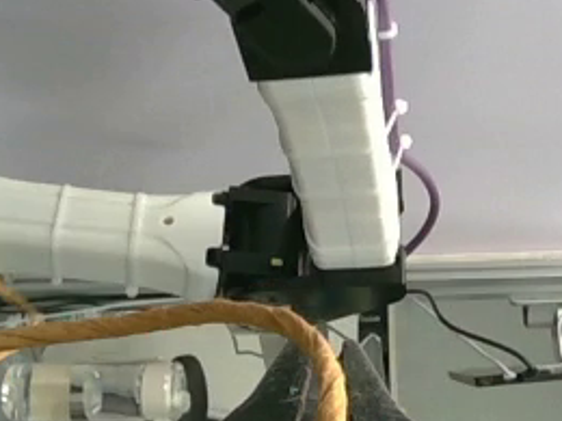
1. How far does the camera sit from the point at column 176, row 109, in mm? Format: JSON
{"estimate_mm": 832}
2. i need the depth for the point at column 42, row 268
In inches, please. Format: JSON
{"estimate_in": 22.5}
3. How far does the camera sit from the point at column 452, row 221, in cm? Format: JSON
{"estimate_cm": 86.3}
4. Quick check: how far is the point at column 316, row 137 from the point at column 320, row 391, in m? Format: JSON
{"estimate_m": 0.337}
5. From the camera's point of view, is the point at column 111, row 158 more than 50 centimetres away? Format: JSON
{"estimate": true}
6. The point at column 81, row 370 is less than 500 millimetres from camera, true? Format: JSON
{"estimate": false}
